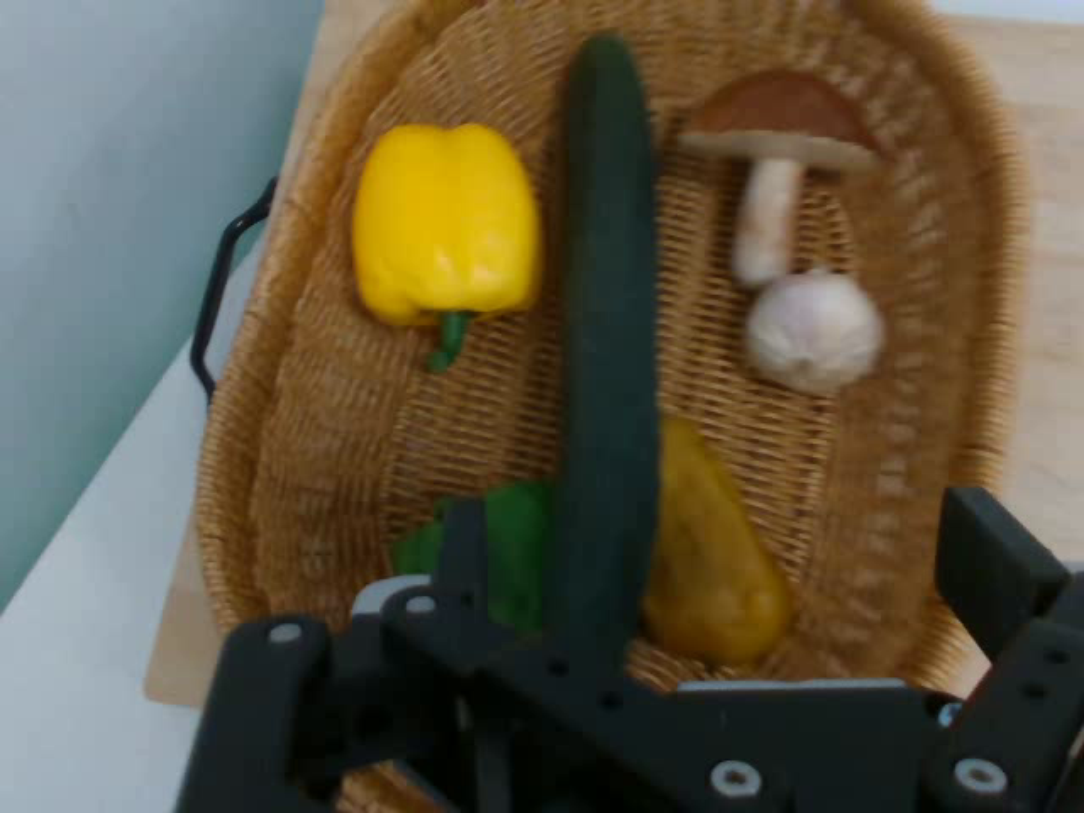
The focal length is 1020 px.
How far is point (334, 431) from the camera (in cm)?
42.1
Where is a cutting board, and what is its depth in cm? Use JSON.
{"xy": [1037, 60], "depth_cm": 45.8}
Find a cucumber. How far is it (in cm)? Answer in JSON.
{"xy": [607, 490], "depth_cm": 32.4}
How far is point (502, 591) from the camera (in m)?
0.339
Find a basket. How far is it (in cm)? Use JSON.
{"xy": [336, 441], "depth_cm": 42.1}
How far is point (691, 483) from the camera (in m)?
0.362
